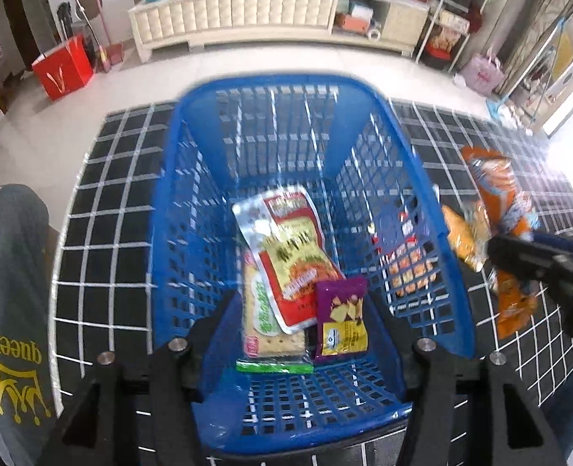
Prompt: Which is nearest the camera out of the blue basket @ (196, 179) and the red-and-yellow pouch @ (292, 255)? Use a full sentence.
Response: Between the red-and-yellow pouch @ (292, 255) and the blue basket @ (196, 179), the nearer to the camera turns out to be the blue basket.

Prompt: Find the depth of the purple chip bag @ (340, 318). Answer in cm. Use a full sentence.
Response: Looking through the camera, the purple chip bag @ (340, 318) is about 21.7 centimetres away.

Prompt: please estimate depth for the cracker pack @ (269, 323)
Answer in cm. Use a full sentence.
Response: The cracker pack @ (269, 323) is at a depth of 21.6 centimetres.

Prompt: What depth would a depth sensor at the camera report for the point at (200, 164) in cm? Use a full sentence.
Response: Measured from the camera, the point at (200, 164) is 21.4 centimetres away.

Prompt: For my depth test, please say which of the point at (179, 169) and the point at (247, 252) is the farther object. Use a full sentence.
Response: Of the point at (179, 169) and the point at (247, 252), the one farther from the camera is the point at (247, 252).

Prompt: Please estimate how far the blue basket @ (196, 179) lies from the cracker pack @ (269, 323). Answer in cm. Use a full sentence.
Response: The estimated distance from the cracker pack @ (269, 323) to the blue basket @ (196, 179) is 13.6 centimetres.

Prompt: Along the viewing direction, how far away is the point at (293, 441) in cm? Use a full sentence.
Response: From the lens, the point at (293, 441) is about 9.3 centimetres away.

